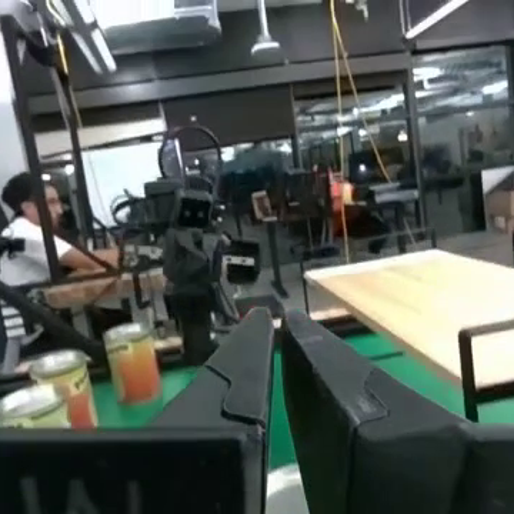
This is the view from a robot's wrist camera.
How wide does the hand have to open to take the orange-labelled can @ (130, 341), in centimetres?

6.7 cm

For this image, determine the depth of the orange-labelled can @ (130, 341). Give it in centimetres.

66.3 cm

